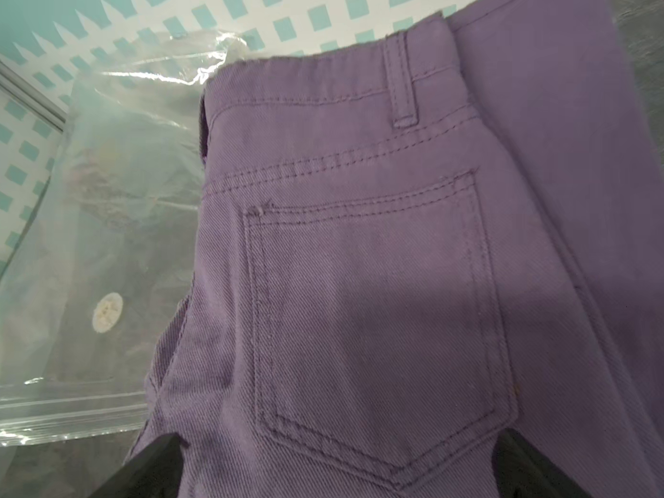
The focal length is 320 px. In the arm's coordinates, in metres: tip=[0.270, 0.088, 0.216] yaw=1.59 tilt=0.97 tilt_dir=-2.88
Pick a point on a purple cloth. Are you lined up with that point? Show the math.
Purple cloth: pixel (444, 285)
Where the gripper would land if it went straight down: (381, 457)
Error right in the picture ~ 0.037 m
Error up in the picture ~ 0.072 m
Picture right, in the arm's axes = (cos(yaw), sin(yaw)) = (cos(1.59), sin(1.59)) = (-0.019, 1.000)
Picture up, in the arm's axes = (-sin(yaw), cos(yaw)) = (-1.000, -0.019)
Move = error right * picture right + error up * picture up = 0.037 * (-0.019, 1.000) + 0.072 * (-1.000, -0.019) = (-0.073, 0.036) m
Target = tip + move = (0.270, 0.088) + (-0.073, 0.036) = (0.197, 0.124) m
Length of the move = sqrt((-0.073)**2 + 0.036**2) = 0.081 m
Lined up (within 0.02 m)? 0.081 >= 0.02, so no
